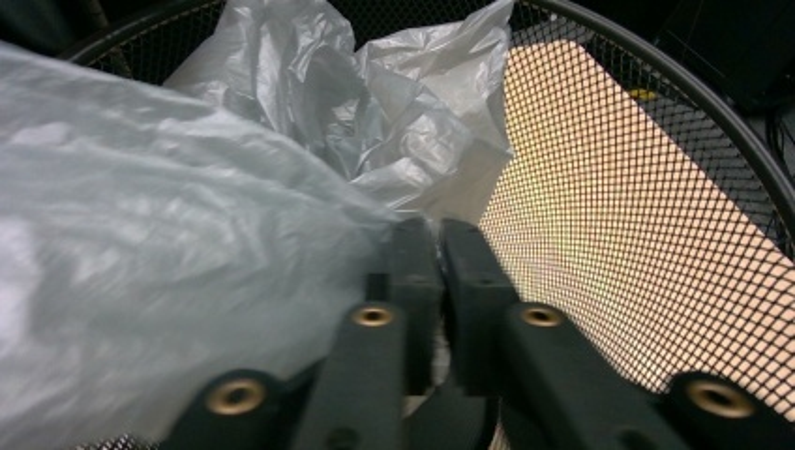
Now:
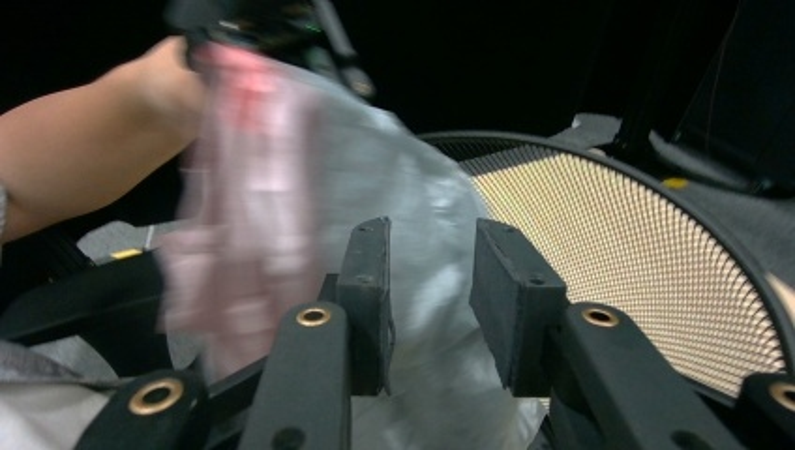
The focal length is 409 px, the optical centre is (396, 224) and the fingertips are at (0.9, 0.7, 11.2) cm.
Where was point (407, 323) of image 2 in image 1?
[76, 281]
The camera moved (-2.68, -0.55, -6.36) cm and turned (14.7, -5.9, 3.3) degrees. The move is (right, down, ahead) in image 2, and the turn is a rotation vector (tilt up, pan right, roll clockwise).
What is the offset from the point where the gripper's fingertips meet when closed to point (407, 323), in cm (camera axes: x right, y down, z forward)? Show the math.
Same point in image 1: (76, 281)
Lens distortion: small
Without the rotation = (76, 281) rotated by (-14.7, 5.9, -3.3) degrees = (125, 404)
Parallax in x = 125 - 407 = -282 px
Pixels from centre = 125 - 396 = -271 px
Depth = (focal length * move right - pixels from centre * move ahead) / parallax = (409 * (-2.68) - (-271) * (-6.36)) / (-282) = (-1096.12 - 1723.56) / (-282) = -2819.68 / (-282) = 10.0 cm
Right of the camera = (x - centre x) * depth / focal length = (407 - 396) * 10.0 / 409 = 0.3 cm
Down from the camera = (y - centre y) * depth / focal length = (323 - 224) * 10.0 / 409 = 2.4 cm
From the fingertips = (right, down, depth) - fingertips = (0.3, 2.4, 10.0) - (0.9, 0.7, 11.2) = (-0.6, 1.7, -1.2) cm
Would the fingertips close on that exact spot? maybe
